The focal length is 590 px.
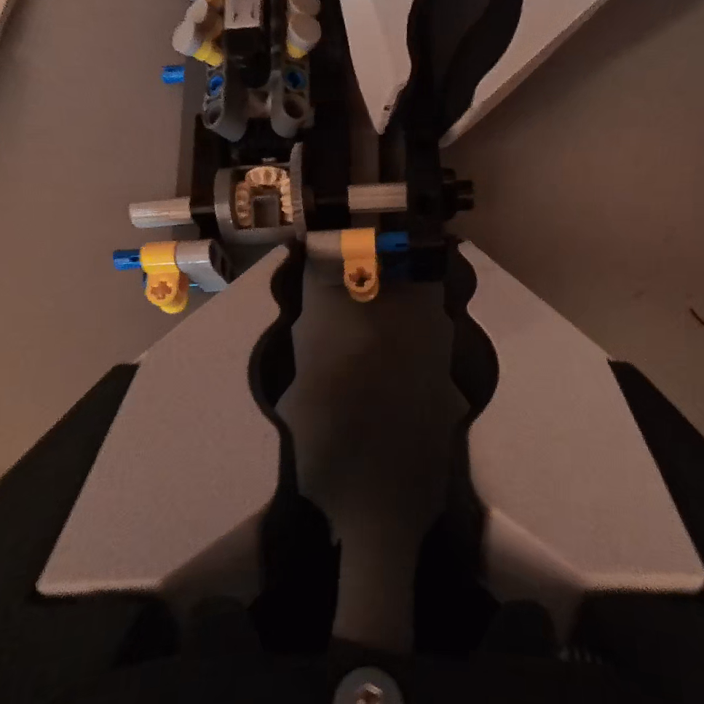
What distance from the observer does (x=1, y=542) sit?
0.071 metres

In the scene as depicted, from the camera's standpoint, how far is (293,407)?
0.500 ft

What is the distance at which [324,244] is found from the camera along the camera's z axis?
0.131m

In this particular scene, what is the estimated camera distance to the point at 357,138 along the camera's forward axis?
0.525 ft

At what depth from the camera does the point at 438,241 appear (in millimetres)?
129

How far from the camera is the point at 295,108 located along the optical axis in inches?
5.33

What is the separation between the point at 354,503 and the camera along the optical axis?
14.6 cm

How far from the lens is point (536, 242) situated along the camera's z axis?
0.500 ft

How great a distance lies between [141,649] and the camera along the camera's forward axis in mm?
63
